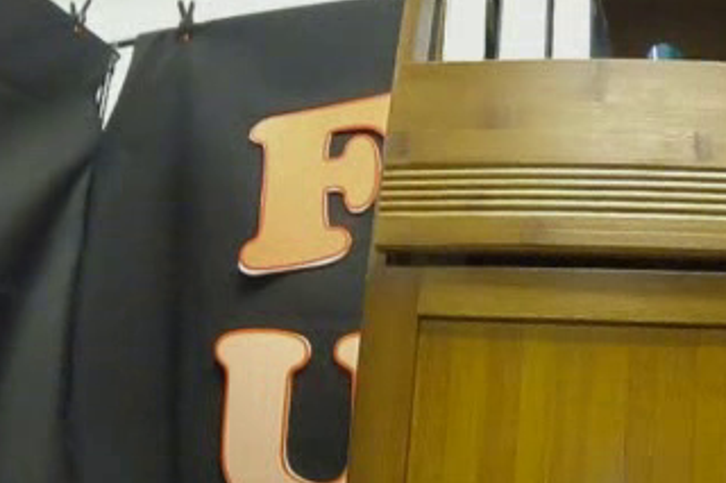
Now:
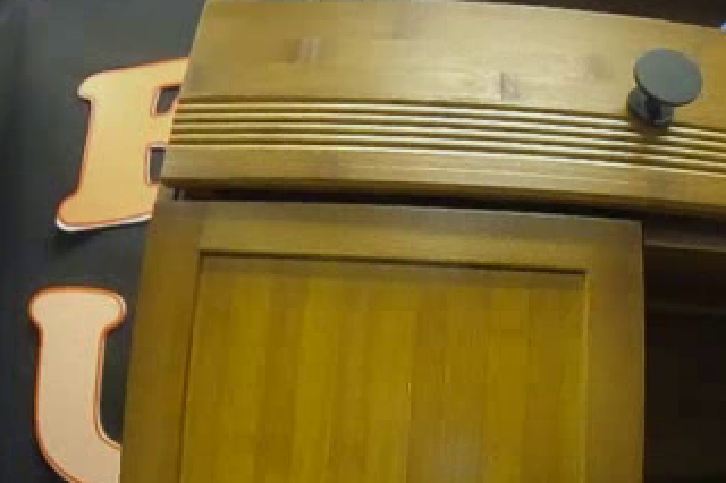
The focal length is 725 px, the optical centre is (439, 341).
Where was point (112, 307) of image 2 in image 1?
[298, 349]
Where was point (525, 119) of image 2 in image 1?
[721, 179]
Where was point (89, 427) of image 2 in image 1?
[275, 463]
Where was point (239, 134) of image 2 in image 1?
[447, 201]
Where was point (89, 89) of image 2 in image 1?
[260, 134]
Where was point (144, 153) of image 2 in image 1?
[321, 198]
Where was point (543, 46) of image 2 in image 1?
out of view
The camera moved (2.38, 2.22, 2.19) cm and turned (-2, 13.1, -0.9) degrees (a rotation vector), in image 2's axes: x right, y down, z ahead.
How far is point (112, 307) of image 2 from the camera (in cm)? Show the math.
In image 1: (298, 349)
Lens distortion: too large to triangulate
Depth by eye: about 89.1 cm
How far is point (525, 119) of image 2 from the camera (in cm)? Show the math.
In image 1: (721, 179)
Lens distortion: too large to triangulate
Depth by eye: about 38.3 cm
